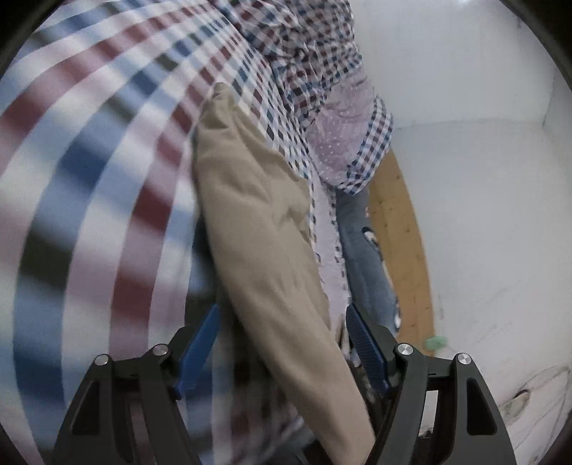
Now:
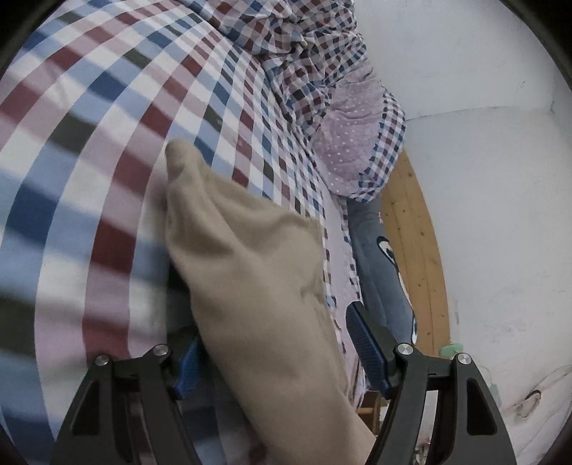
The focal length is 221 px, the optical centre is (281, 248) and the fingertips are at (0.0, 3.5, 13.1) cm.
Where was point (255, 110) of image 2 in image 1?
[263, 93]
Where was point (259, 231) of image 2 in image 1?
[262, 156]
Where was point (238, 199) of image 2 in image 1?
[252, 130]
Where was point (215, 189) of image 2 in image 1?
[238, 117]
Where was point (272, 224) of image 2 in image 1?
[270, 154]
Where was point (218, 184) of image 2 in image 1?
[240, 114]
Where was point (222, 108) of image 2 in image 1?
[242, 85]
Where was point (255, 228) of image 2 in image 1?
[260, 153]
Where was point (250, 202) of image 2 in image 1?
[258, 135]
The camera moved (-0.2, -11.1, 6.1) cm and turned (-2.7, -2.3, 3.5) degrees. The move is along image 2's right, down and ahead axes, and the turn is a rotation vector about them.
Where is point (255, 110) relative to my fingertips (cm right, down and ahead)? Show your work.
Match in image 1: (263, 93)
Lens distortion: too large to triangulate
Depth by eye: about 26.6 cm
Right of the camera: about -3.7 cm
Down from the camera: about -19.5 cm
From the fingertips = (right, down, depth) - fingertips = (-3.7, -19.5, 26.6) - (0.0, 3.5, 13.1) = (-3.7, -23.0, 13.5) cm
Would closing now pinch that exact spot? no
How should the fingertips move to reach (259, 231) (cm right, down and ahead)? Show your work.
Match in image 1: (262, 156)
Lens distortion: too large to triangulate
Depth by eye: about 18.4 cm
Right of the camera = (x - centre x) * depth / focal length = (259 - 281) * 18.4 / 221 = -1.8 cm
Down from the camera = (y - centre y) * depth / focal length = (231 - 248) * 18.4 / 221 = -1.4 cm
From the fingertips = (right, down, depth) - fingertips = (-1.8, -1.4, 18.4) - (0.0, 3.5, 13.1) = (-1.8, -4.9, 5.3) cm
Would closing now pinch that exact spot? no
